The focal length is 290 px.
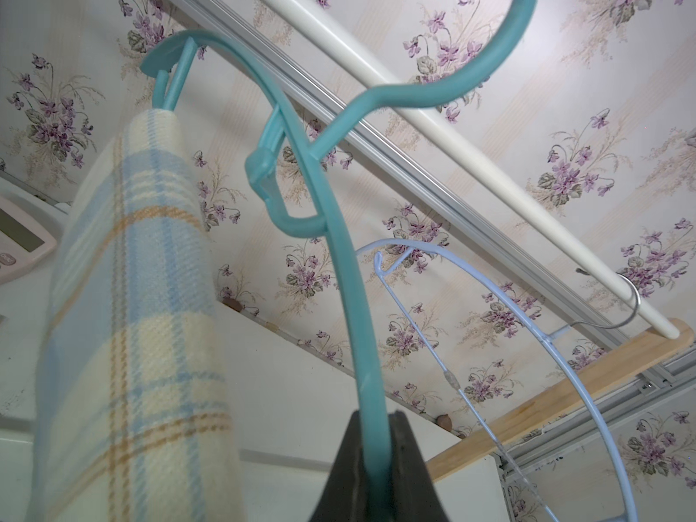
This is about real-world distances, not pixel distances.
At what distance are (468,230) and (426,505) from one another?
0.409 meters

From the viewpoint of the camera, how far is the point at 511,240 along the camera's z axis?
0.433m

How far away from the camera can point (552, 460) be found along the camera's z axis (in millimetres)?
648

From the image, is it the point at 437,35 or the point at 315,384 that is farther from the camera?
the point at 315,384

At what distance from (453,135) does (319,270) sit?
416mm

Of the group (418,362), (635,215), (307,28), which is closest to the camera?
(307,28)

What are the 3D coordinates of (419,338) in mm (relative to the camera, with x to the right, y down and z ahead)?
(149, 148, 590)

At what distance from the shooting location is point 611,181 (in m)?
0.400

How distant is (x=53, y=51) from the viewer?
441mm

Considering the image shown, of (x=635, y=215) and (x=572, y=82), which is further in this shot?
(x=635, y=215)

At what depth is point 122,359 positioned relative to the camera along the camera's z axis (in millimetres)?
103

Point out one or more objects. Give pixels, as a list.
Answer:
- teal hanger (347, 293)

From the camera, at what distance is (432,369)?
0.622 metres

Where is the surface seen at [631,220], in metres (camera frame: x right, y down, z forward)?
(0.445, -0.059, 0.419)

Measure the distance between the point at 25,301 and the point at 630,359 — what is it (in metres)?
0.713

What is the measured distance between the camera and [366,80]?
139 mm

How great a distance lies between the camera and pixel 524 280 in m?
0.448

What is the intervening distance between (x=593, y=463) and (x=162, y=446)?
831mm
